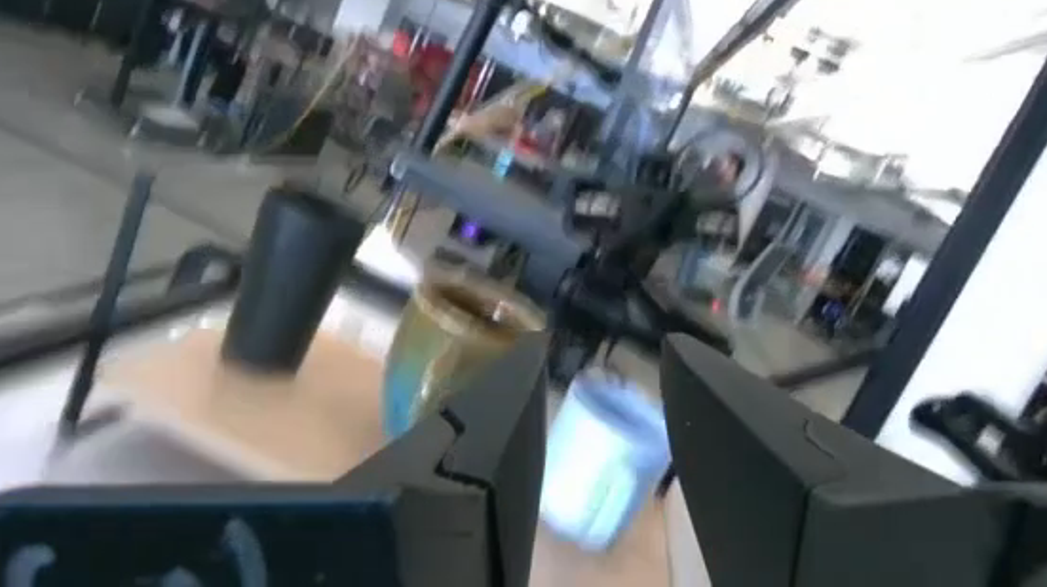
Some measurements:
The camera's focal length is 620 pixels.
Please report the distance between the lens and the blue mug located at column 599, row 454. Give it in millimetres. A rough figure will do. 398
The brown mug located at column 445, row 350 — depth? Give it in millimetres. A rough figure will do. 405
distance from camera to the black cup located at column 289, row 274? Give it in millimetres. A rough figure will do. 461
